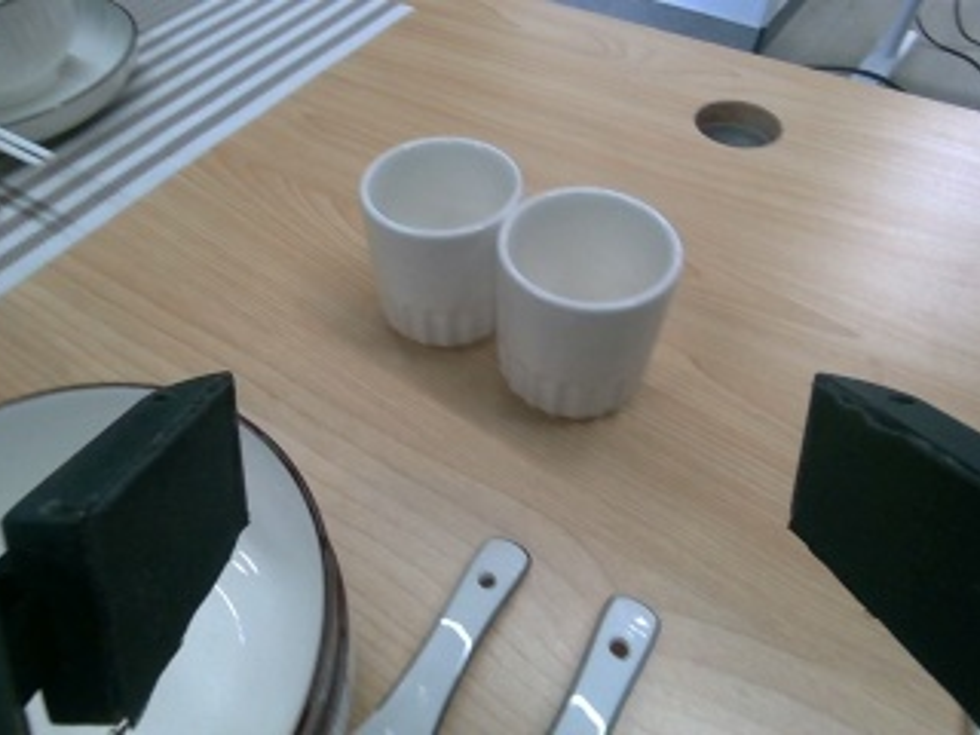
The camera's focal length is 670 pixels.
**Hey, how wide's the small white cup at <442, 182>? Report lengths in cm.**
I'd put it at 4.9 centimetres.

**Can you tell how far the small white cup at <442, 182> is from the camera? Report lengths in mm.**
The depth is 282 millimetres.

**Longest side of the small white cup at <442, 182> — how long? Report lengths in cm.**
8.4 centimetres.

